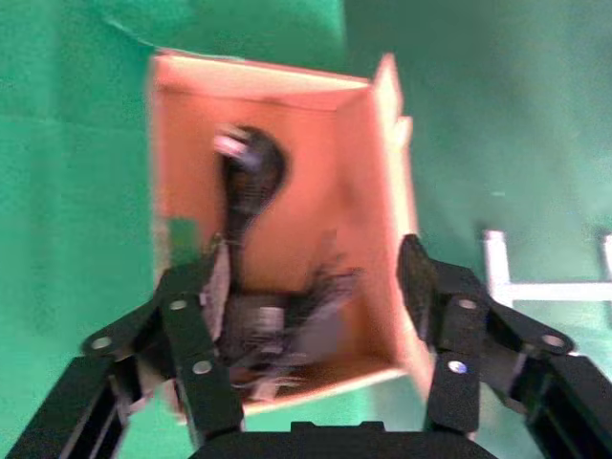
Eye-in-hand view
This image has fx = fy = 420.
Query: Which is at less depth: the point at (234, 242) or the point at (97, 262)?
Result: The point at (97, 262).
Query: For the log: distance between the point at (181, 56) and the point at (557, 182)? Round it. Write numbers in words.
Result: One hundred fifty-seven centimetres.
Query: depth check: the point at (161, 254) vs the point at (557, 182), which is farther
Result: The point at (557, 182).
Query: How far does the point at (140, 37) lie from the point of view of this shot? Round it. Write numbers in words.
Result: Thirty-five centimetres.
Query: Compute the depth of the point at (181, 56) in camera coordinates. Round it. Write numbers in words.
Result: Thirty-two centimetres.
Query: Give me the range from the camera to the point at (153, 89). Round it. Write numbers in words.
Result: Thirty-four centimetres.
